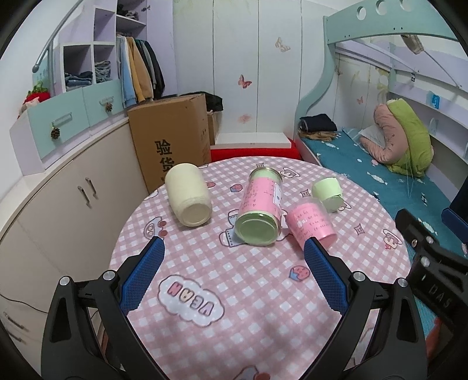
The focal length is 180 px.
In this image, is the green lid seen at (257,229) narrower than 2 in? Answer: no
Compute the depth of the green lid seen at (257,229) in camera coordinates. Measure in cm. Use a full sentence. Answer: The green lid seen at (257,229) appears at a camera distance of 24.9 cm.
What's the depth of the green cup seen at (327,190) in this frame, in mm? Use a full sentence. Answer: In camera coordinates, the green cup seen at (327,190) has a depth of 299 mm.
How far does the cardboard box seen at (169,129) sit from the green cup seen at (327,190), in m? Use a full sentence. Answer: The real-world distance between the green cup seen at (327,190) and the cardboard box seen at (169,129) is approximately 0.917 m.
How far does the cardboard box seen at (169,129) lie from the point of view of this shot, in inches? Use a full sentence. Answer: In camera coordinates, the cardboard box seen at (169,129) has a depth of 37.6 in.
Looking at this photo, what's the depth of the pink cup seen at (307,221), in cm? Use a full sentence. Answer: Along the camera's viewing axis, the pink cup seen at (307,221) is 23.7 cm out.
